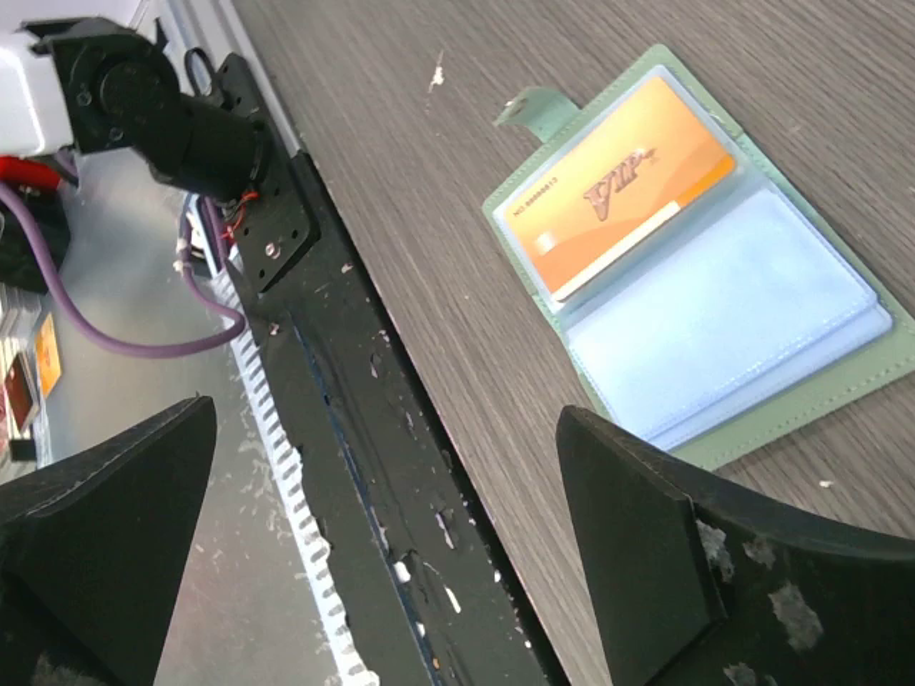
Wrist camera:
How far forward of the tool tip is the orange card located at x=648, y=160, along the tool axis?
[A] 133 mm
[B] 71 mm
[A]

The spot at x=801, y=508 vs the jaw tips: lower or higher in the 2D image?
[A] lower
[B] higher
[A]

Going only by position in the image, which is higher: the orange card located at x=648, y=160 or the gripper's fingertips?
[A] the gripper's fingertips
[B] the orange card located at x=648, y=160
[B]

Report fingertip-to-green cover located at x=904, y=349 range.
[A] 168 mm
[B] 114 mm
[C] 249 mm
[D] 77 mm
[A]

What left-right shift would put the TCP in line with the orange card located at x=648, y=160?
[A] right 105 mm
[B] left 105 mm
[A]

